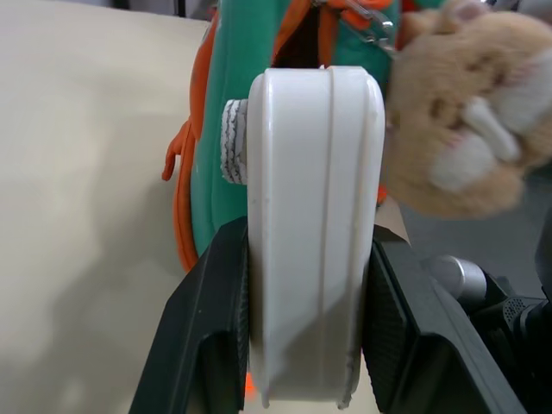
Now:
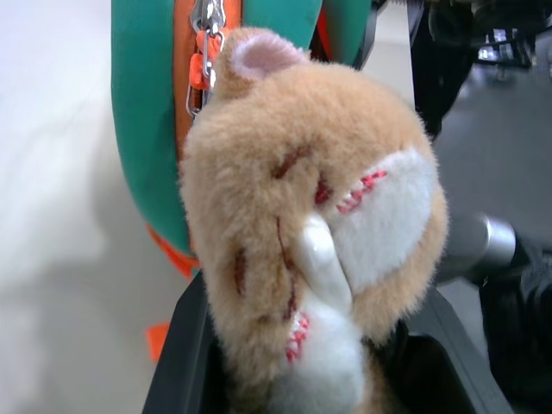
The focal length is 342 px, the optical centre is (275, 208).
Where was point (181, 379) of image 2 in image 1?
on the gripper
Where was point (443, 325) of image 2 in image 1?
on the gripper
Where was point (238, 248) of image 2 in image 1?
moved
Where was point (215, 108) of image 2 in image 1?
moved
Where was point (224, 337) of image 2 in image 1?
moved
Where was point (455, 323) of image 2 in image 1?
on the gripper
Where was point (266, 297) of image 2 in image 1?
moved
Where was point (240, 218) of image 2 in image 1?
moved
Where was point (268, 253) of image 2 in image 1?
moved
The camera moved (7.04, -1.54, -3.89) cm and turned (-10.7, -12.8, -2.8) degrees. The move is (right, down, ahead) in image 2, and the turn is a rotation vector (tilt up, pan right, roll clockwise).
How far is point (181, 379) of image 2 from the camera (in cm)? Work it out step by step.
Match in image 1: it moves with the camera, so can't triangulate
Estimated depth: about 5.5 cm
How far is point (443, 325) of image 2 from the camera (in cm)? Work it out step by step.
Match in image 1: it moves with the camera, so can't triangulate
Estimated depth: about 6.1 cm
